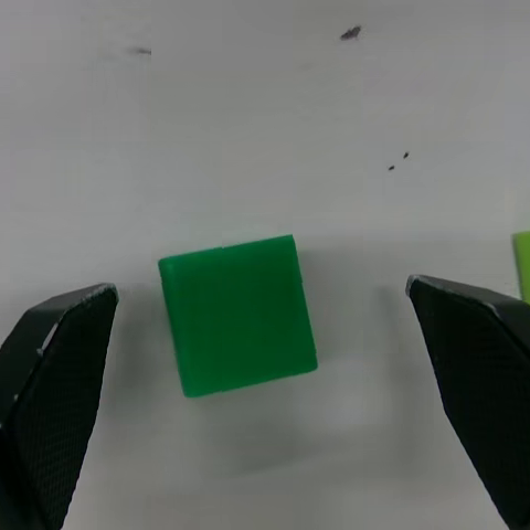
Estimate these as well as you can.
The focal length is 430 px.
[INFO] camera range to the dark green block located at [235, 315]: 8.9 centimetres
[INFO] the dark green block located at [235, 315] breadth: 2.9 centimetres
